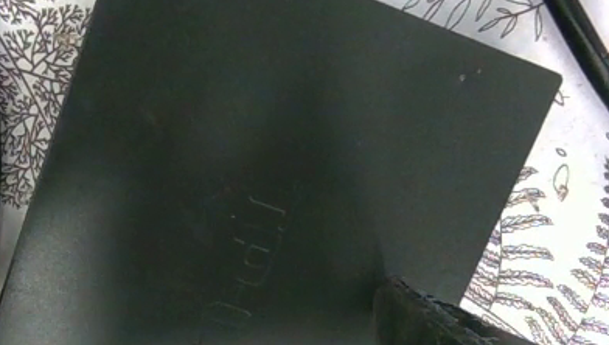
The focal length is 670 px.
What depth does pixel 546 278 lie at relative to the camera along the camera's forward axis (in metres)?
0.194

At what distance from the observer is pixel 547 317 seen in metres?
0.196

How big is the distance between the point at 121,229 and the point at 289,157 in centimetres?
3.9

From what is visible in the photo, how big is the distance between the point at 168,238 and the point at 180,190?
11 mm

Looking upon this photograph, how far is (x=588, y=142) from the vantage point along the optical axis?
190mm

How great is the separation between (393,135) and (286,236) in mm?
32

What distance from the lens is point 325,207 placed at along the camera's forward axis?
150 millimetres

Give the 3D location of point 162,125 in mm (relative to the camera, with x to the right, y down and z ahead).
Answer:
(-30, -10, 139)

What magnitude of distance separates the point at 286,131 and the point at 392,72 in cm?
2.5

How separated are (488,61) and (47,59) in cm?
10.0

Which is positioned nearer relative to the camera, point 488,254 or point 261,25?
point 261,25

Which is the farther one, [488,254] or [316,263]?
[488,254]

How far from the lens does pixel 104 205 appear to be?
0.455 feet

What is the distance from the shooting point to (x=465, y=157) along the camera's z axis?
15.5 centimetres

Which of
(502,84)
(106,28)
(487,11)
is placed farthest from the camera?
(487,11)

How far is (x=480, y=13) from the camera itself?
0.584ft

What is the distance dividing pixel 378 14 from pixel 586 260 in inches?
3.80

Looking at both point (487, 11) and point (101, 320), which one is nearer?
point (101, 320)

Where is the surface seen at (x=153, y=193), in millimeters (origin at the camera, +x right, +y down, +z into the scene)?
(-32, 4, 141)

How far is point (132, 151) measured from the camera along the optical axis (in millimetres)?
138

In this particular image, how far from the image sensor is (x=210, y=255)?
0.145m

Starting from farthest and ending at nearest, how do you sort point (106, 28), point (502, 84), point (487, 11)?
point (487, 11)
point (502, 84)
point (106, 28)

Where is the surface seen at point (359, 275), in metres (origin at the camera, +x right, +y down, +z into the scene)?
(0.012, 0.023, 0.154)
